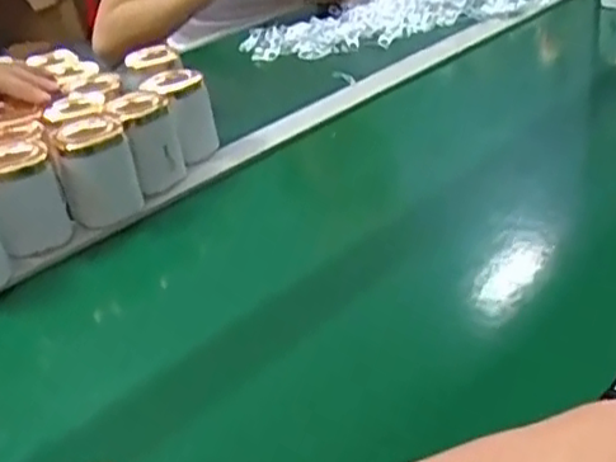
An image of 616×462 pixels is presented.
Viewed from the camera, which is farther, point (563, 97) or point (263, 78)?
point (563, 97)

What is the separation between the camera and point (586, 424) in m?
0.24

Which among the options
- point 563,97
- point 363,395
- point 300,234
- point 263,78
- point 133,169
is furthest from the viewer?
point 563,97

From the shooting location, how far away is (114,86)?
0.74m

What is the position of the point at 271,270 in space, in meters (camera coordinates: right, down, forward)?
(-0.036, 0.040, 0.797)

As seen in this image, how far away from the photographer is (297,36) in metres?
1.03

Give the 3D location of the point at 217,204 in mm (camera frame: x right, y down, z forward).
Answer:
(-81, -23, 724)

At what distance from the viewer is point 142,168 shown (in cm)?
67.0

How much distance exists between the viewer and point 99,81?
2.440 feet

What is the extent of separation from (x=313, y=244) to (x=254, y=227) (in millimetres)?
85

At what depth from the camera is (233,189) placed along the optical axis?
0.73 meters

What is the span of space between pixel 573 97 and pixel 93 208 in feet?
2.26

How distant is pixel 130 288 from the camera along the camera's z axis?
69.6 centimetres

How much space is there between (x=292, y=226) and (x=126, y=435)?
0.36m

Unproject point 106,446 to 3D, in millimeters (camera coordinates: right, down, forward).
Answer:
(-116, 124, 469)

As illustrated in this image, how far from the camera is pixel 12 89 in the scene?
28.11 inches

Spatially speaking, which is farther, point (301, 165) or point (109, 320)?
point (301, 165)

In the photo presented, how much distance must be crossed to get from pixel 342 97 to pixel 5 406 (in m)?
0.46

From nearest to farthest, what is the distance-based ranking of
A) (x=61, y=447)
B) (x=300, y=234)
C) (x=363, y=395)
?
(x=61, y=447) < (x=363, y=395) < (x=300, y=234)

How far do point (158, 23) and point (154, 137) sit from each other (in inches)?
18.99

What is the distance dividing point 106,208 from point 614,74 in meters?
0.70

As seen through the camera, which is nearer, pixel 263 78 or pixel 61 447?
pixel 61 447

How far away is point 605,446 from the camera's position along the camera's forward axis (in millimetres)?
235
